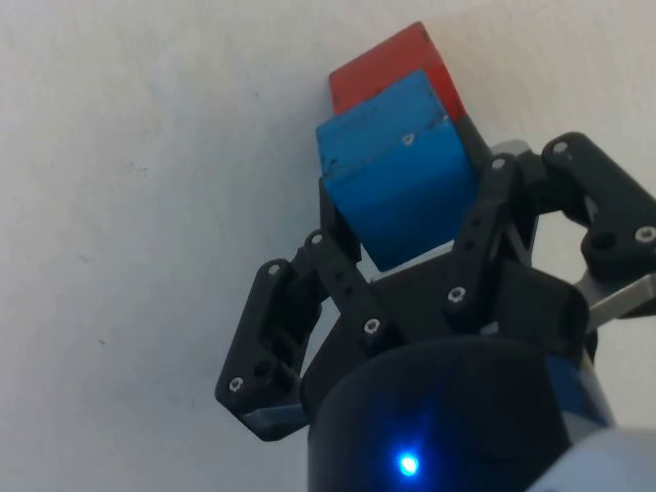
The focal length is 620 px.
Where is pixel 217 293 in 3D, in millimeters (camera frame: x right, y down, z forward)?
(-70, 23, 388)

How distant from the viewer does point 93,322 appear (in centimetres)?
39.7

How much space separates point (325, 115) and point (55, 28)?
0.129 m

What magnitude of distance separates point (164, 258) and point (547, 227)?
0.228m

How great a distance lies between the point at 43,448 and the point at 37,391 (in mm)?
68

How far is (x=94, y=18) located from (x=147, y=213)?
0.106m

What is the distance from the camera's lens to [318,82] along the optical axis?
30.6 centimetres

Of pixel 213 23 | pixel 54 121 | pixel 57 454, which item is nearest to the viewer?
pixel 213 23

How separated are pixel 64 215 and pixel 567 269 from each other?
0.301 meters

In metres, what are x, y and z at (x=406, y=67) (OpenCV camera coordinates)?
(0.032, -0.080, 0.264)

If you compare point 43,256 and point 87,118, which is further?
point 43,256

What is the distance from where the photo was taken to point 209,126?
1.040ft

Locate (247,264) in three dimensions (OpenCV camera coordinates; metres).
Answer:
(-0.050, 0.005, 0.375)

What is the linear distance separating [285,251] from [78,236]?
11.7 cm

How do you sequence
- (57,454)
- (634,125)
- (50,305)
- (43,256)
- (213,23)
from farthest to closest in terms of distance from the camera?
(57,454) > (50,305) > (43,256) > (634,125) > (213,23)

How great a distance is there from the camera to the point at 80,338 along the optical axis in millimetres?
405

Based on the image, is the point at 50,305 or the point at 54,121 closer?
the point at 54,121

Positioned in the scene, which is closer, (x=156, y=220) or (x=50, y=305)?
(x=156, y=220)

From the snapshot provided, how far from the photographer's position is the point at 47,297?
0.382 m

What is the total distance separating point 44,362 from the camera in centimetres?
41.7

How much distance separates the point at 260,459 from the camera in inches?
19.80

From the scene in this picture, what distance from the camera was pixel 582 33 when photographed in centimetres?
30.0

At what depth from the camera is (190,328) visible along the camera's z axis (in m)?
0.406
